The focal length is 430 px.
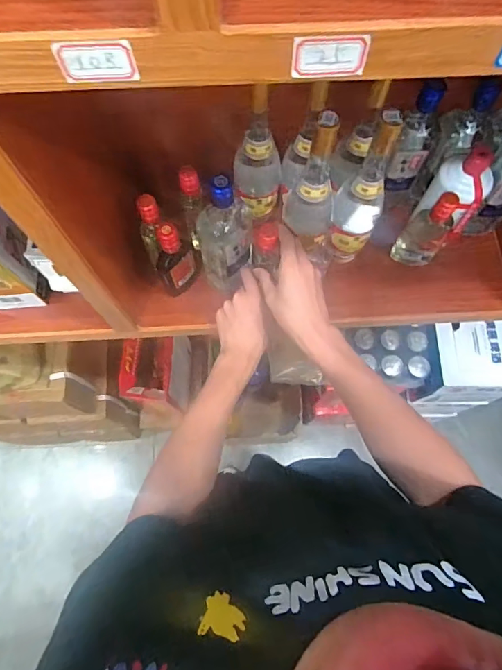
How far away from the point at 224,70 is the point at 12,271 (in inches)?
18.67

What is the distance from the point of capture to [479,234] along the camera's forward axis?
0.77 metres

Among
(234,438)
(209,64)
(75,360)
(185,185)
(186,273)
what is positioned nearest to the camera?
(209,64)

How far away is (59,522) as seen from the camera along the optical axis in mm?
1528

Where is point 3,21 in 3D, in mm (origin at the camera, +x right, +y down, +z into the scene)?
(-136, -173, 236)

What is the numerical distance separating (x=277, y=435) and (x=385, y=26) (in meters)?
1.26

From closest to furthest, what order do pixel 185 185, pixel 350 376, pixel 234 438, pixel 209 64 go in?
pixel 209 64, pixel 350 376, pixel 185 185, pixel 234 438

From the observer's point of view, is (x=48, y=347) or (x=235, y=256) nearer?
(x=235, y=256)

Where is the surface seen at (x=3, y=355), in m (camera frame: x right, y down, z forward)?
(-0.537, 0.044, 0.931)

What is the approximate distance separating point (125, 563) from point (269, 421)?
116.9 cm

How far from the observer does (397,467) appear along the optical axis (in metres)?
0.50

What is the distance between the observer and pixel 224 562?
0.45 meters

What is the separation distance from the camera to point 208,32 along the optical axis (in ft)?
0.77

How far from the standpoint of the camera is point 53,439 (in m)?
1.45

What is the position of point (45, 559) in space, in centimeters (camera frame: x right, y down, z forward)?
(-71.2, 77.7, 148.3)

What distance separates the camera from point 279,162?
66.1 cm

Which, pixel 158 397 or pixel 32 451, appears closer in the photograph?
pixel 158 397

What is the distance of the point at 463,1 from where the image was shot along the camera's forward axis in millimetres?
241

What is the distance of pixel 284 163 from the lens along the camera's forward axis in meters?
0.66

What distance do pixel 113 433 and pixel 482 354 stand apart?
3.773ft

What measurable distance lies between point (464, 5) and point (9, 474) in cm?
190.5

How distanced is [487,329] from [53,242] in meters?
1.03

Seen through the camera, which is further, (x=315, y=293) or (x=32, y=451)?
(x=32, y=451)
